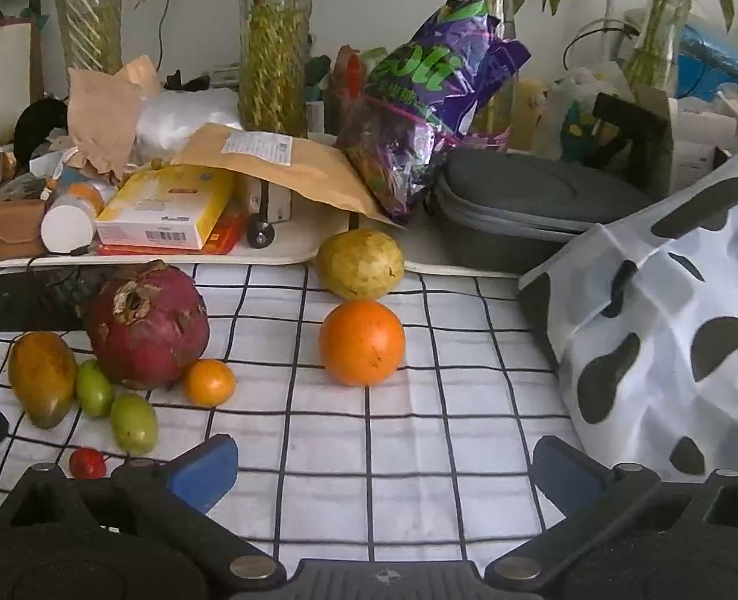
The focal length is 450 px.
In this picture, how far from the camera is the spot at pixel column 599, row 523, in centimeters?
Its depth is about 6.0 centimeters.
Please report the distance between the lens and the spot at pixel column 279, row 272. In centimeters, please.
About 36.0 centimeters from the camera.
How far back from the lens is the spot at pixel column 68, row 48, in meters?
Approximately 0.377 meters.
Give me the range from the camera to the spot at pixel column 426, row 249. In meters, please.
Roughly 0.374 meters.
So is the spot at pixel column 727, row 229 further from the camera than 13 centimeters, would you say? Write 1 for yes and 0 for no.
1
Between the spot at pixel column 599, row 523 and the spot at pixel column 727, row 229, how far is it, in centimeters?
Roughly 31.0 centimeters.
